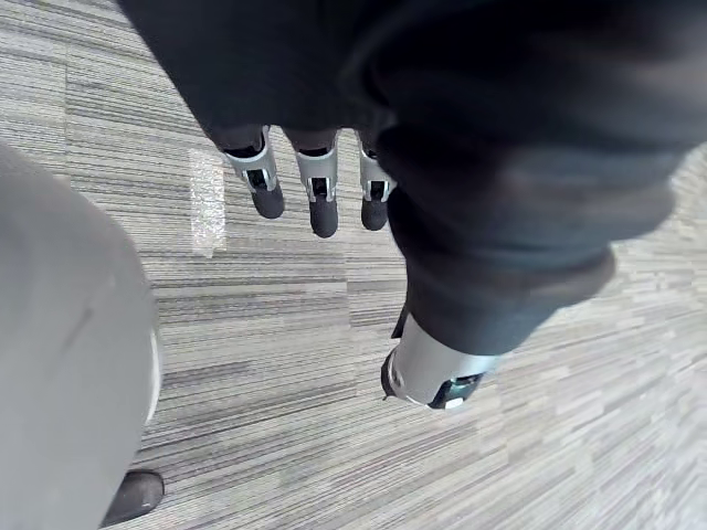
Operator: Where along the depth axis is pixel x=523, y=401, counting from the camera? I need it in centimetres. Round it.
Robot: The depth is 103 cm.
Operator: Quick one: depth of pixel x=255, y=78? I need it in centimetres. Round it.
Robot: It's 7 cm away.
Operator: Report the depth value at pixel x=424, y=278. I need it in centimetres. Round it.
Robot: That's 7 cm.
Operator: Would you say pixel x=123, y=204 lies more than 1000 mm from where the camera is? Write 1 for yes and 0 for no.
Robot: 0
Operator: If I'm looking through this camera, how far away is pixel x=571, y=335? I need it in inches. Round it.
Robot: Somewhere near 48 in.
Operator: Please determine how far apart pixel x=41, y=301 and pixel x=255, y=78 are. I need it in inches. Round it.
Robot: It's about 4 in.
